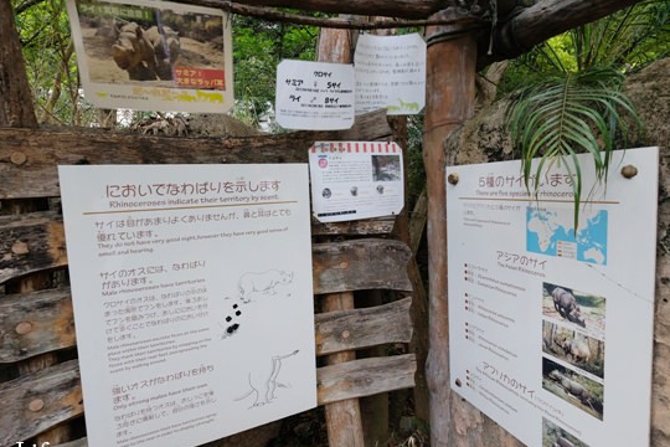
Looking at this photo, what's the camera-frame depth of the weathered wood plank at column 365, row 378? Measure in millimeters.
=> 1412mm
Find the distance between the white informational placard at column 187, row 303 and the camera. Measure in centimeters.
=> 115.6cm
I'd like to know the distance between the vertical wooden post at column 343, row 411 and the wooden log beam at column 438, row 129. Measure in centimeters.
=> 98.3cm
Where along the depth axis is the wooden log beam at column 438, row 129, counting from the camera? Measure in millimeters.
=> 1457mm
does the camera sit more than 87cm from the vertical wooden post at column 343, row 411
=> yes
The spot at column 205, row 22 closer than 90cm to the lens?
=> no
